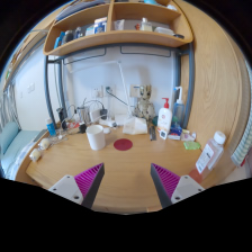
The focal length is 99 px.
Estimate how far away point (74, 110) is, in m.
0.662
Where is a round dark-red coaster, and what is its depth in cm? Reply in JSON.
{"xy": [123, 144], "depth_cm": 44.8}
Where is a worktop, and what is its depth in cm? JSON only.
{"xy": [126, 158], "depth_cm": 37.5}
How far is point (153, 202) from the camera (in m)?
0.207
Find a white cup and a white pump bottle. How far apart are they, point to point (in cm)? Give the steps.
White cup: at (97, 137), depth ≈ 38.3 cm
White pump bottle: at (165, 117), depth ≈ 46.0 cm
Gap in the image plane ≈ 32.5 cm
Depth gap = 46.0 − 38.3 = 7.7 cm
Distance = √(gap in the image plane² + depth gap²) = √(32.5² + 7.7²) = 33.4 cm
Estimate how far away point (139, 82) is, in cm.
60.7
